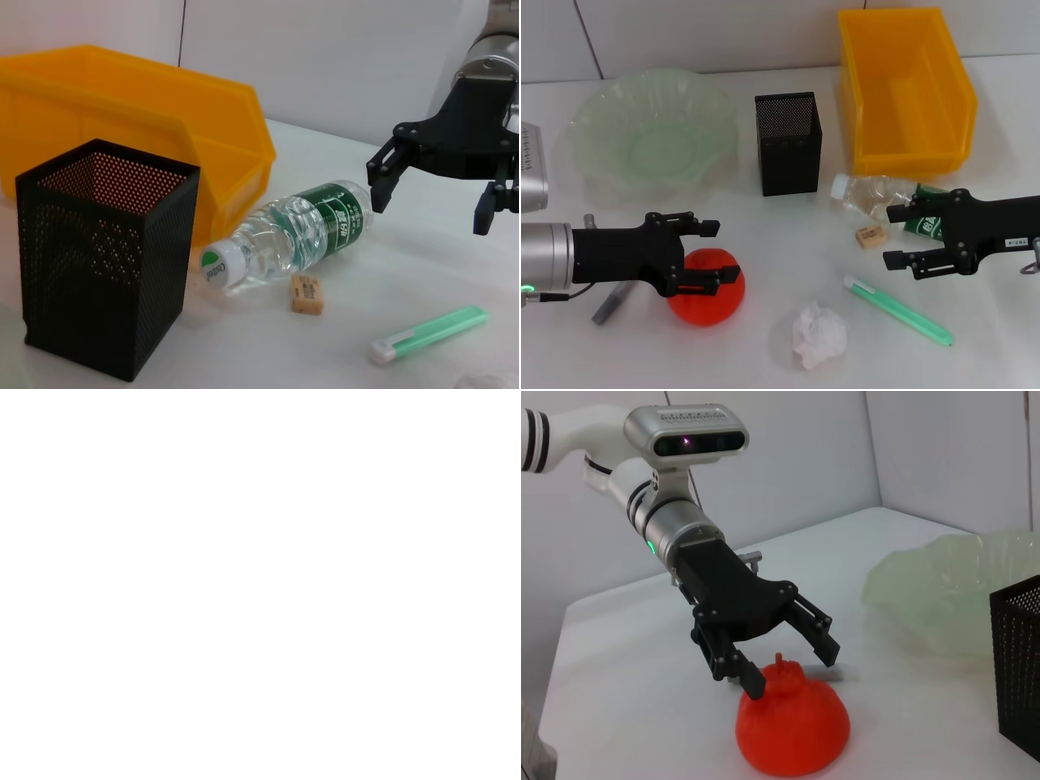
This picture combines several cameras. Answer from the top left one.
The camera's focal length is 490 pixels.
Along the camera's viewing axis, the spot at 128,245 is 24.2 cm out.
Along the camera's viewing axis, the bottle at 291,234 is 37.2 cm out.
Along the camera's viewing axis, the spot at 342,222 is 41.3 cm out.
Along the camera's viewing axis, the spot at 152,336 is 29.3 cm out.
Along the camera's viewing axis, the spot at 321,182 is 59.2 cm out.
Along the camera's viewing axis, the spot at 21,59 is 41.4 cm out.
